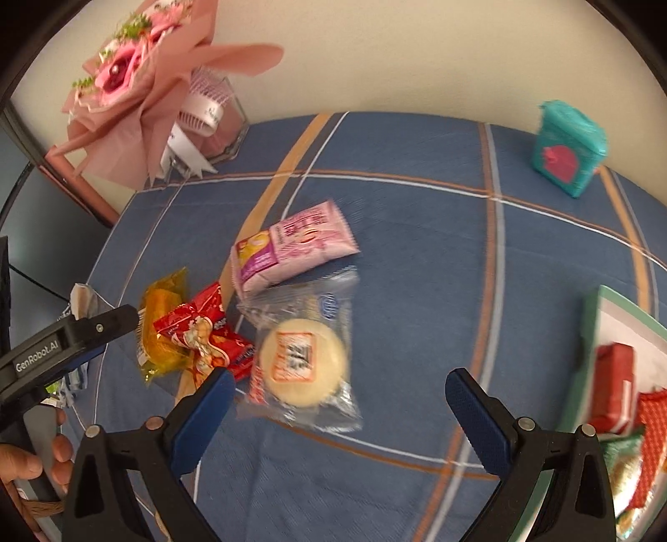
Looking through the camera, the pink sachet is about 18.4 centimeters away.
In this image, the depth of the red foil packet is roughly 16.4 centimeters.
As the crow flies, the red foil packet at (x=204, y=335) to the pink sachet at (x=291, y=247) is 9.0 centimeters.
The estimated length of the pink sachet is 10.3 centimeters.
